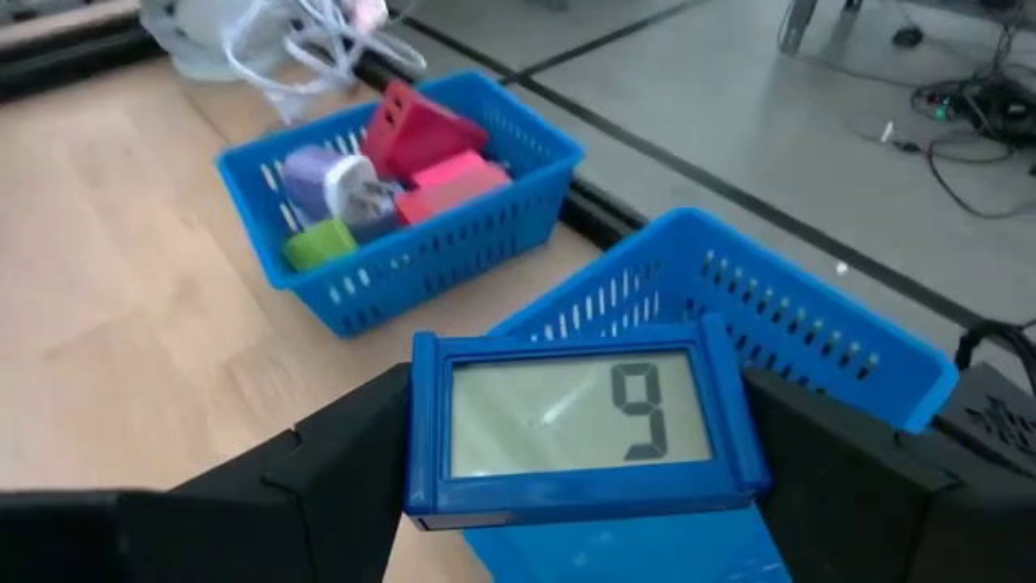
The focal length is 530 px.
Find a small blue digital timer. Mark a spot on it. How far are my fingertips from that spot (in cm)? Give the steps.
Where the fingertips would meet: pixel (570, 380), depth: about 10.9 cm
Small blue digital timer: pixel (573, 428), depth: about 9.4 cm
Forward = object depth - fingertip depth = 9.4 - 10.9 = -1.5 cm
Right of the fingertips: about -0.1 cm
Down from the fingertips: about 0.6 cm
Distance = sqrt(forward^2 + right^2 + down^2) = sqrt((-1.5)^2 + (-0.1)^2 + 0.6^2) = 1.6 cm
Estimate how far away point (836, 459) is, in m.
0.072
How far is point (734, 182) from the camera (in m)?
1.683
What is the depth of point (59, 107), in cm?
41.7
